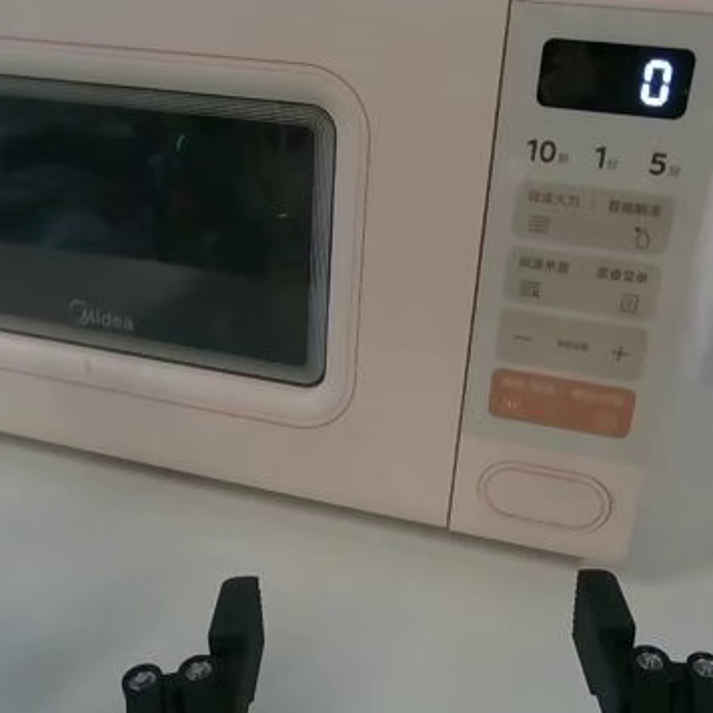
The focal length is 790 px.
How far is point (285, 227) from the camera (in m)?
0.34
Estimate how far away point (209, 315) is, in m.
0.37
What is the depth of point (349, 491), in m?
0.38
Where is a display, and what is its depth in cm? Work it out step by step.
Location: (603, 79)
Endpoints: (539, 70), (690, 85)
Apparent size = √((690 - 539)² + (85 - 70)²) = 152 px
Actual size ≈ 5.3 cm
Distance from the camera = focal length × actual size / apparent size = 790 × 5.3 / 152 = 27.5 cm
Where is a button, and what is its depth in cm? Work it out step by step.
Location: (563, 499)
Endpoints: (480, 483), (610, 508)
Apparent size = √((610 - 480)² + (508 - 483)²) = 132 px
Actual size ≈ 5.7 cm
Distance from the camera = focal length × actual size / apparent size = 790 × 5.7 / 132 = 34.1 cm
